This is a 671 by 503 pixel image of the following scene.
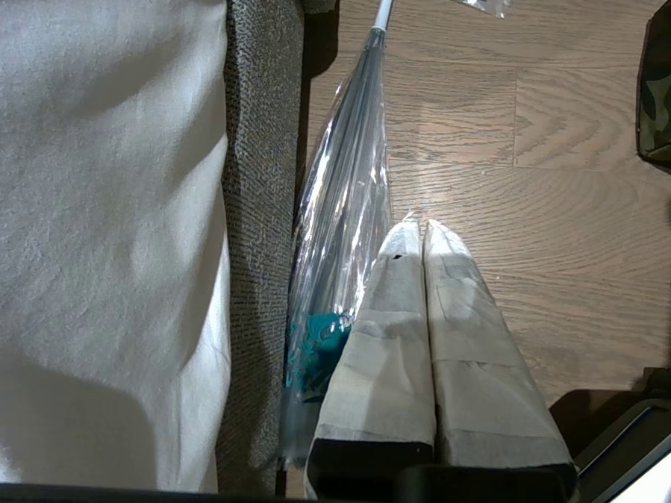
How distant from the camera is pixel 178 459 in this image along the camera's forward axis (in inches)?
8.96

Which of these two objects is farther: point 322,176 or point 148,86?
point 322,176

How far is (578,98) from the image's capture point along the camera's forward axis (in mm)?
603

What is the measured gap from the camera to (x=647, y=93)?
573 millimetres

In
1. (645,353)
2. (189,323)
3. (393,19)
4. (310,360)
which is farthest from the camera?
(393,19)

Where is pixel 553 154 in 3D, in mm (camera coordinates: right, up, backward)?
(281, 124, -601)

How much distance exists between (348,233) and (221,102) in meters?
0.322

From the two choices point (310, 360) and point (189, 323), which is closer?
point (189, 323)

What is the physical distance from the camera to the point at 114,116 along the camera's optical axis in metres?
0.186

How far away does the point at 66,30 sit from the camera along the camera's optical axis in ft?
0.524

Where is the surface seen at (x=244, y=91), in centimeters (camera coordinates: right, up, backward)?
(-5.9, 10.4, -32.3)

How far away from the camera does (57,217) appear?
15.8cm

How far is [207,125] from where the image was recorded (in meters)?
0.266

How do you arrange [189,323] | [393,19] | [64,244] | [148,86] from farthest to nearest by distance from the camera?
[393,19], [189,323], [148,86], [64,244]

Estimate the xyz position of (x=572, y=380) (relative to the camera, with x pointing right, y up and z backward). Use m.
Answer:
(0.297, -0.162, -0.577)

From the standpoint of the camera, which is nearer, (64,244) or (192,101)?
(64,244)

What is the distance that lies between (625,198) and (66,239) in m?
0.625

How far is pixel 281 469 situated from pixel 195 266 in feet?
1.125

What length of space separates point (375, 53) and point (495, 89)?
0.161 metres

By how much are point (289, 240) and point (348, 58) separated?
0.295 m

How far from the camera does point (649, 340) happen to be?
0.569 meters

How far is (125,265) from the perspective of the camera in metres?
0.192

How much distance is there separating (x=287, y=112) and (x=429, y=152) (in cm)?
23.2
